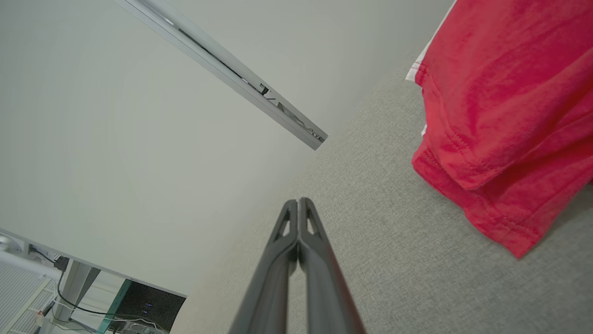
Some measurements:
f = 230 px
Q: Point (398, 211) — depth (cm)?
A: 19.5 centimetres
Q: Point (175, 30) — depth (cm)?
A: 48.2 centimetres
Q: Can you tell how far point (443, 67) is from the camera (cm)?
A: 17.0 centimetres
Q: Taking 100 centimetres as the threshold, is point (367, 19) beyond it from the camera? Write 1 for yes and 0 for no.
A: 0
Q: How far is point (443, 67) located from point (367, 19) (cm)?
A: 48.9 centimetres
